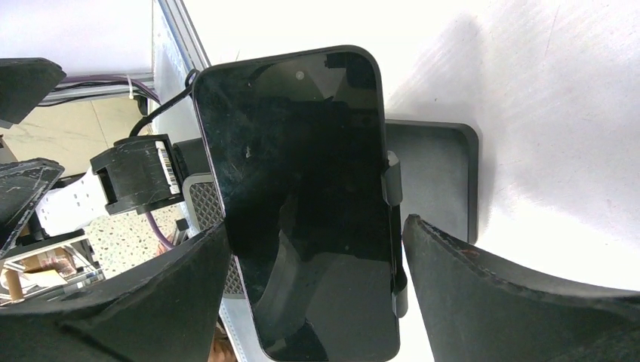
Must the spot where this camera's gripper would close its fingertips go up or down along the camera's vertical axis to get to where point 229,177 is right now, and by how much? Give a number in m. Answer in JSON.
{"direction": "up", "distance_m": 0.020}

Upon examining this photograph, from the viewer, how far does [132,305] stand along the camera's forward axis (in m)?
0.063

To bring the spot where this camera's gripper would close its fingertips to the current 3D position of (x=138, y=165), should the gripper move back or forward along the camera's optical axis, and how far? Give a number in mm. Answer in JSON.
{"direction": "forward", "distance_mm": 197}

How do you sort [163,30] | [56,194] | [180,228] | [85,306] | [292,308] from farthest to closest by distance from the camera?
[180,228] > [163,30] > [56,194] > [292,308] > [85,306]

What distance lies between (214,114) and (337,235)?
67 millimetres

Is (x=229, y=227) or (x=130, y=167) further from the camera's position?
(x=130, y=167)

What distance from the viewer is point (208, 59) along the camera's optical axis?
39.8cm

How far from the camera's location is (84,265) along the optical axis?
7.570 ft

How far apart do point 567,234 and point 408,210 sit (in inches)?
3.13

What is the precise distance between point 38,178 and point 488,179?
0.243 m

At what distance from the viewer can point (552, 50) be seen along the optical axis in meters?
0.122

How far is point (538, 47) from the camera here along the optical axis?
0.410 ft

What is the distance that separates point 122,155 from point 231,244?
0.880 ft

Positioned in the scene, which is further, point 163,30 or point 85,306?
point 163,30

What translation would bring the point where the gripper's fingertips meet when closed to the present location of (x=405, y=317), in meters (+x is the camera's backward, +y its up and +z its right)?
(-0.086, -0.079, 0.063)

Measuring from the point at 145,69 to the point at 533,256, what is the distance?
68.6 cm

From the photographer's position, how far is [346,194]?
0.125 metres

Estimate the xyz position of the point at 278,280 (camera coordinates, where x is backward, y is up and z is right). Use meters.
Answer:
(-0.141, -0.042, -0.018)

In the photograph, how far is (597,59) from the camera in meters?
0.112

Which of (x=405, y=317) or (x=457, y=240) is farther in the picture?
(x=405, y=317)

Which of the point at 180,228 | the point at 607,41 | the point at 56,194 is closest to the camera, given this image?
the point at 607,41

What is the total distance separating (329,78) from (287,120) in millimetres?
21

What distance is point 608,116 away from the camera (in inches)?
4.50

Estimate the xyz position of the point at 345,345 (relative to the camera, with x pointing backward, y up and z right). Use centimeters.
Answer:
(-14.6, -7.3, 1.1)

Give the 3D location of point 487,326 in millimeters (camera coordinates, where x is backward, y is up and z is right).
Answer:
(-85, -37, 44)

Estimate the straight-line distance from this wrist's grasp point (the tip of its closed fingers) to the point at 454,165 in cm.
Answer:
7.5

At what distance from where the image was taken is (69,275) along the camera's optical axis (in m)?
2.258
